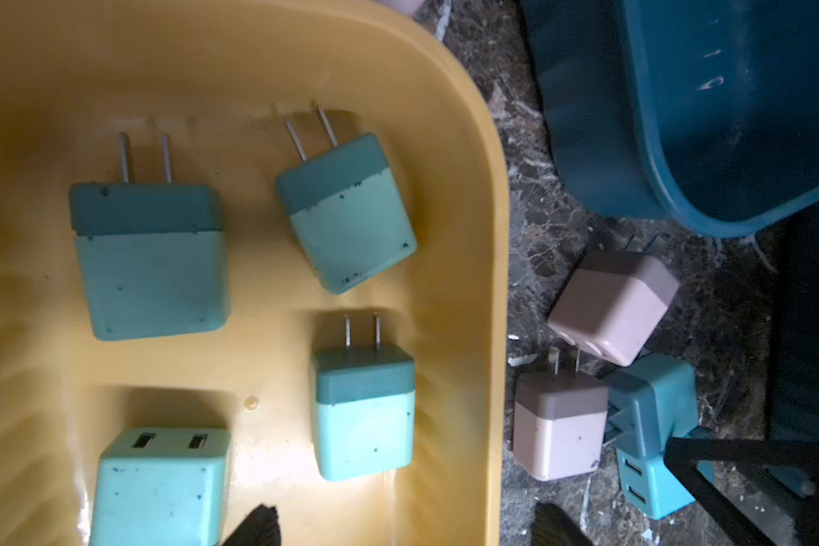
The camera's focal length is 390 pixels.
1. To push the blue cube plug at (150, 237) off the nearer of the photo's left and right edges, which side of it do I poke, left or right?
right
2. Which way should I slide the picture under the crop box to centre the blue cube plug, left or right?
right
